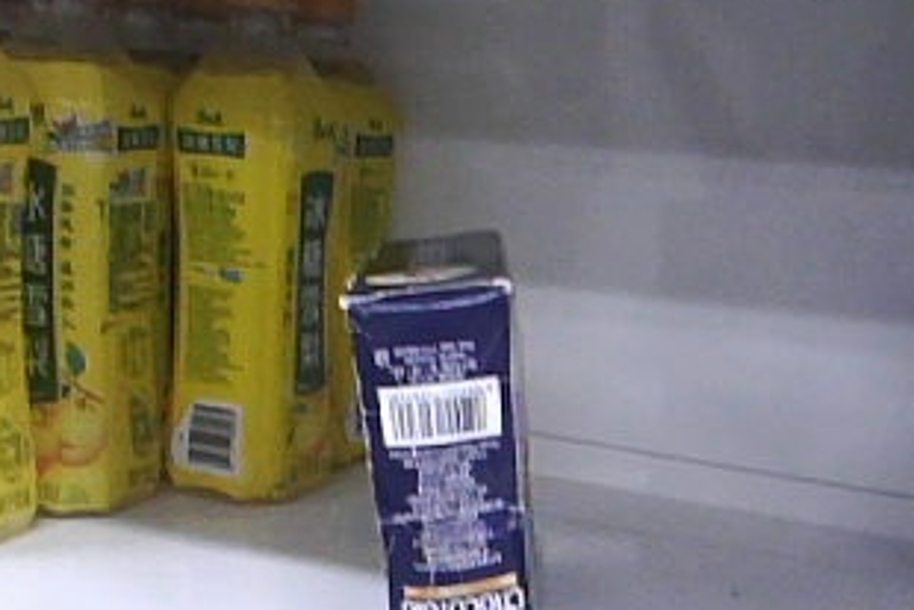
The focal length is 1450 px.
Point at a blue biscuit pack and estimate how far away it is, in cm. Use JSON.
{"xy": [431, 313], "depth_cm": 36.8}
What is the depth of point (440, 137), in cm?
68.0
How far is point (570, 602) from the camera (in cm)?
50.8
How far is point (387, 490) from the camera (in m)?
0.376
